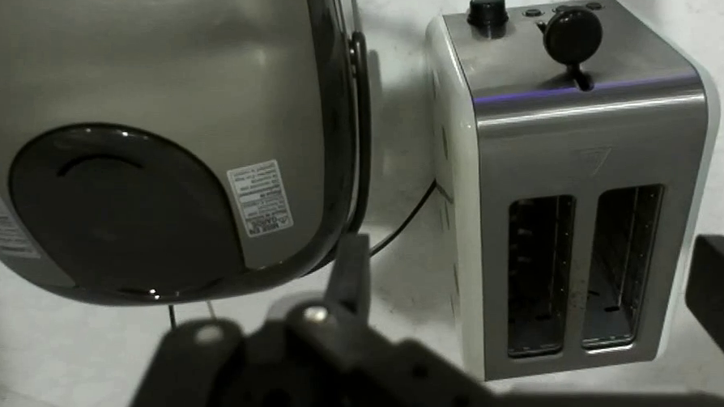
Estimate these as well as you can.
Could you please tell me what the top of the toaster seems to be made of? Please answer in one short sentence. It seems to be made of brushed metal.
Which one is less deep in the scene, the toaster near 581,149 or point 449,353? The closer one is the toaster near 581,149.
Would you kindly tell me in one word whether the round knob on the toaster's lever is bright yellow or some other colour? Black.
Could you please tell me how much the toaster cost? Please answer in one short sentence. I'm sorry, but I can't tell the toaster's price from the photo.
